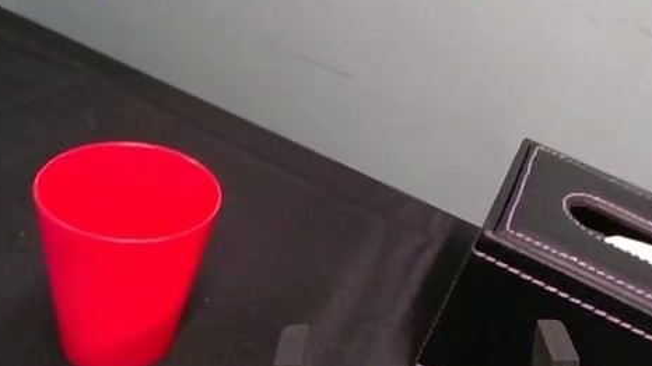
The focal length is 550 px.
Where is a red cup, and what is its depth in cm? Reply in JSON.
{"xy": [128, 254], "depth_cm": 18.2}
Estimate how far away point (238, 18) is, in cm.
73.0
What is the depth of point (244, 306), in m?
0.281
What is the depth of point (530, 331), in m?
0.238
